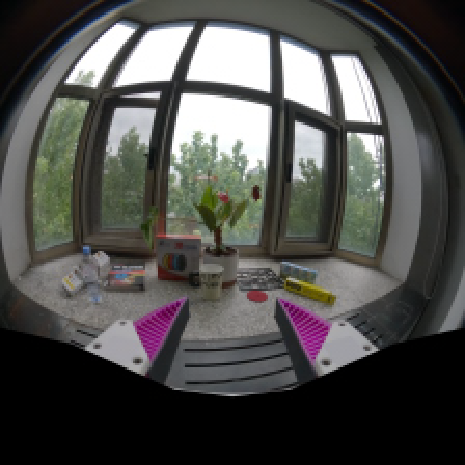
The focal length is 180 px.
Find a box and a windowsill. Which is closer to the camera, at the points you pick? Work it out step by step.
Box: at (177, 256), depth ≈ 79.4 cm
Windowsill: at (233, 316), depth ≈ 59.4 cm
Compare the depths: 59.4 < 79.4
Closer: windowsill
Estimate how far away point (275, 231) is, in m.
1.161
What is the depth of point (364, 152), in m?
1.073
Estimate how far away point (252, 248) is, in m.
1.233
